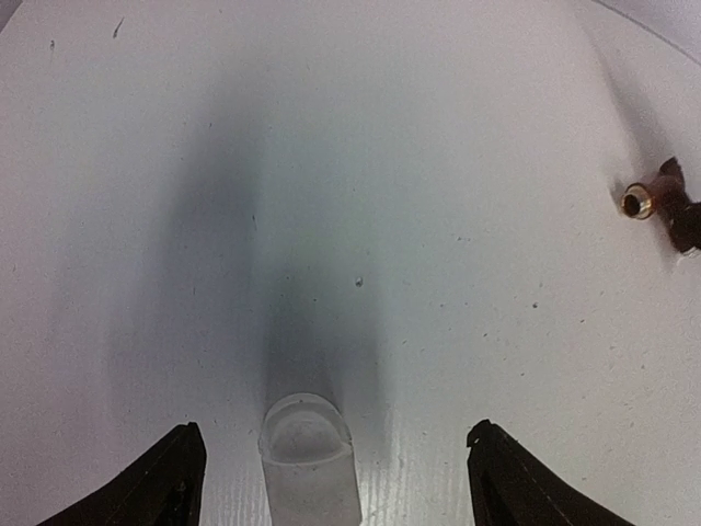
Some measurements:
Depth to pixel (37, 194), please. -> 17.5 cm
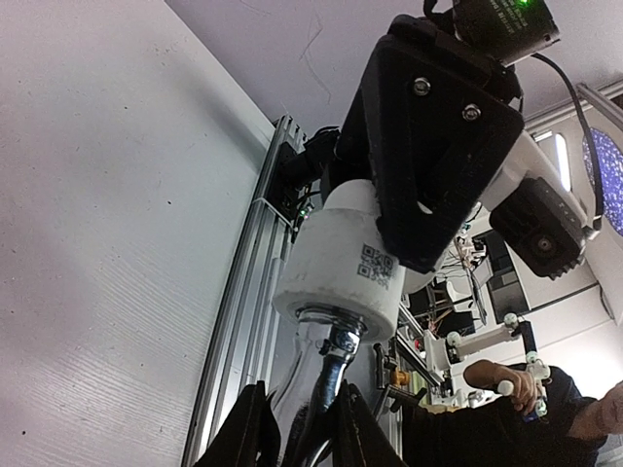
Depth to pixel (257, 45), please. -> 63.0 cm
